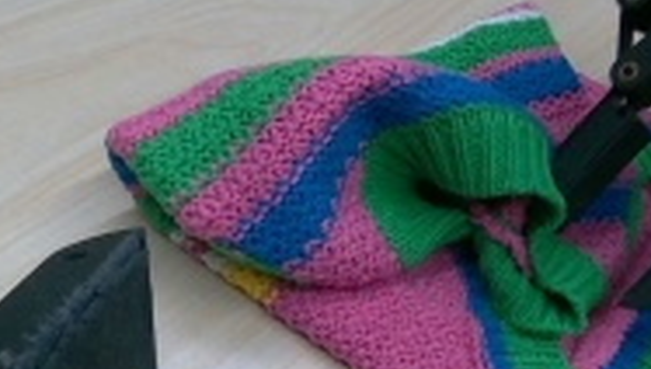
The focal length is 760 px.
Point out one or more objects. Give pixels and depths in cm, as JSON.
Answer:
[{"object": "hat", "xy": [325, 179], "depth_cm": 18.7}]

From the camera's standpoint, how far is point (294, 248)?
0.595ft

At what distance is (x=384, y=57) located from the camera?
19.0 cm

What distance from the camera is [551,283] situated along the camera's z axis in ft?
0.637

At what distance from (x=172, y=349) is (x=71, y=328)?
10.9cm

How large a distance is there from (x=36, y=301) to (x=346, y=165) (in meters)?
0.118

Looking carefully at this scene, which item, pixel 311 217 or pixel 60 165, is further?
pixel 60 165

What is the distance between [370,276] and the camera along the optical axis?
0.620 ft

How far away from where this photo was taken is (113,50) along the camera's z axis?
25.9cm

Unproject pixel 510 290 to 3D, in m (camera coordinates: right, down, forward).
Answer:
(0.048, 0.028, 0.194)

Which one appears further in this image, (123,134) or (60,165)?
(60,165)

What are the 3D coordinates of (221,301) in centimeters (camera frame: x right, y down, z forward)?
(-2.6, 3.0, 19.3)

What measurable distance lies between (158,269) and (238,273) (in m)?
0.021

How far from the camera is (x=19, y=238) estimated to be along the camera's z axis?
0.643ft

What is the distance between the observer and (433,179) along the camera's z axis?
0.635ft

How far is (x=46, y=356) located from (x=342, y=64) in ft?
0.429

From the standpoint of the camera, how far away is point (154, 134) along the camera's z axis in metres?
0.189

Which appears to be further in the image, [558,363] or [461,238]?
[461,238]
